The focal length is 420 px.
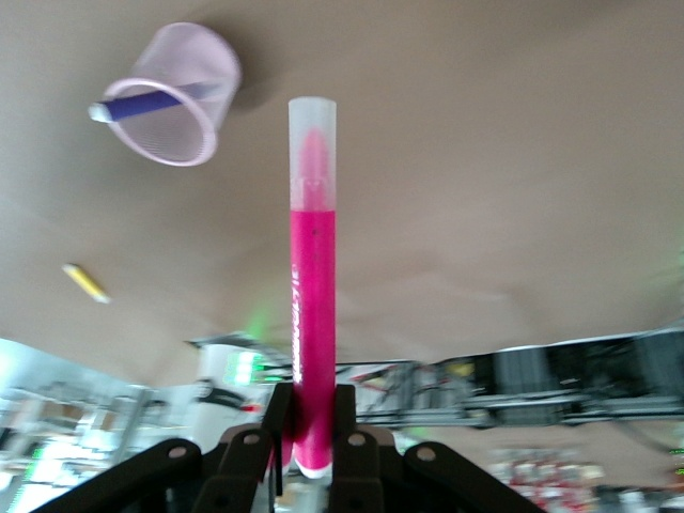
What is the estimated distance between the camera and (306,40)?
1.221 ft

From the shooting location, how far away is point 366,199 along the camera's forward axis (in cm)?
53.5

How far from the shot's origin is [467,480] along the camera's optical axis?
9.9 cm

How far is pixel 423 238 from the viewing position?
1.934ft

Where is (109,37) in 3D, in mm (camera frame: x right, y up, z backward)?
(-225, 211, -391)

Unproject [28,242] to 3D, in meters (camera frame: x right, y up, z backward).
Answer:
(-0.559, 0.028, -0.723)

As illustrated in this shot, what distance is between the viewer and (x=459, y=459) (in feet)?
0.355

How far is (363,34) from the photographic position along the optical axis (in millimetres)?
362

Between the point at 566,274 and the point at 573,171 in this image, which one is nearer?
the point at 573,171

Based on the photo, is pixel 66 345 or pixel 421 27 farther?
pixel 66 345

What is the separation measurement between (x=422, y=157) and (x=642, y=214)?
28.4 cm

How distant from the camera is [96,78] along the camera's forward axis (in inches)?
16.94

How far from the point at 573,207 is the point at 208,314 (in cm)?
71.4

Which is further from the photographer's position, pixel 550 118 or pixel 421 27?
pixel 550 118

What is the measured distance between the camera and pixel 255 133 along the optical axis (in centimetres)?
46.6

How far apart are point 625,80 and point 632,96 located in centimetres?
2.1

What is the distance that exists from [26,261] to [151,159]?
1.538 feet
